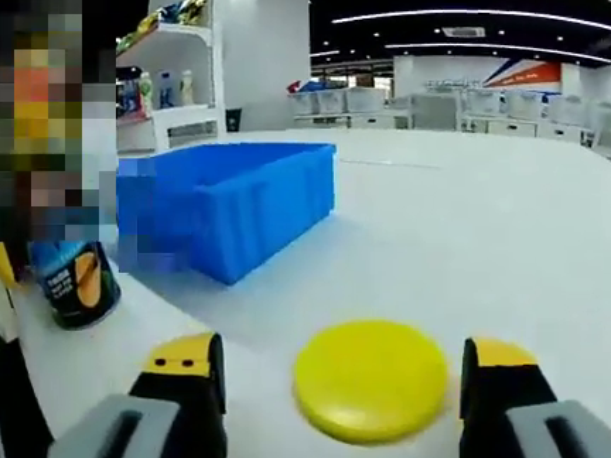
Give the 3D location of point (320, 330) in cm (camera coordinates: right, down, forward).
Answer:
(0.7, 5.7, 16.0)

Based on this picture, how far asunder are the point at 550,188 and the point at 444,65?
235.64 inches

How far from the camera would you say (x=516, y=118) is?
1749mm

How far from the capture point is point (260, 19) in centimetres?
247.6

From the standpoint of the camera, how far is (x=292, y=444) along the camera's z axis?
96 mm

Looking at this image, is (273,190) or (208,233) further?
(273,190)

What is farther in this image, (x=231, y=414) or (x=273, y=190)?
(x=273, y=190)

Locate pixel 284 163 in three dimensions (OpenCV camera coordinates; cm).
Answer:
(-1.6, -5.0, 22.4)

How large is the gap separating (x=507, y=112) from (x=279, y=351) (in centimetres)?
244.0

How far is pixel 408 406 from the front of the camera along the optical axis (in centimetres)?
9.8

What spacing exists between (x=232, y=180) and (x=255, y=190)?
0.071ft

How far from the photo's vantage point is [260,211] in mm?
216

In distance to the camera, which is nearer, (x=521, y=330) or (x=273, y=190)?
(x=521, y=330)

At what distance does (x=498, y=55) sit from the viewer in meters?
4.284

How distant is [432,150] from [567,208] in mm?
410

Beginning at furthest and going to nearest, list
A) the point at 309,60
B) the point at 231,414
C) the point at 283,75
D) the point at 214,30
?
the point at 309,60 → the point at 283,75 → the point at 214,30 → the point at 231,414

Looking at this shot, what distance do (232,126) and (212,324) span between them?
238.2 centimetres

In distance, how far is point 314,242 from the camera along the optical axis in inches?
10.30

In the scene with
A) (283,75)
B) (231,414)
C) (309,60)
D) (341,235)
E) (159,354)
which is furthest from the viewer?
(309,60)

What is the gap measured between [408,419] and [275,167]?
180 millimetres

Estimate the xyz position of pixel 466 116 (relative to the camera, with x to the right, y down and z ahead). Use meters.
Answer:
(1.248, -0.871, 1.970)

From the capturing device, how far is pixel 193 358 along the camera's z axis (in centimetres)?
8.9

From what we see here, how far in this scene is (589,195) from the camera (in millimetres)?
274
